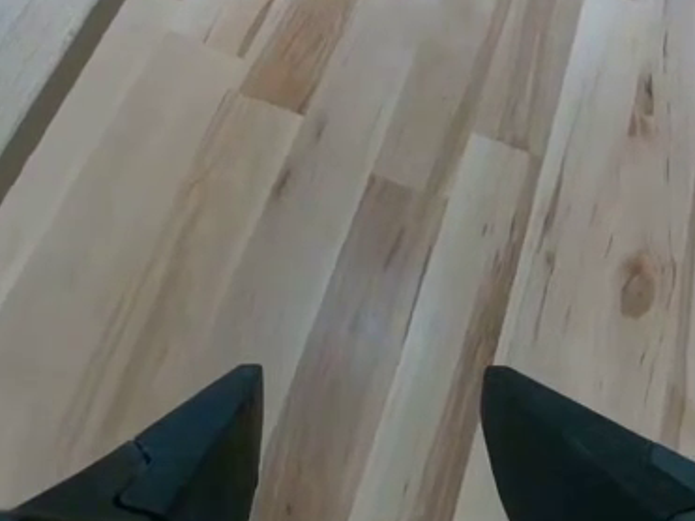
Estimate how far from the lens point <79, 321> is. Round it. 0.27 m
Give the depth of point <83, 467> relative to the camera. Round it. 0.25 m
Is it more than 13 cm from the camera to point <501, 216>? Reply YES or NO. YES
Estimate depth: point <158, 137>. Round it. 0.31 m
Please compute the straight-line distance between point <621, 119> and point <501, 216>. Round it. 0.11 m
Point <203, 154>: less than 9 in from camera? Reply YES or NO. NO
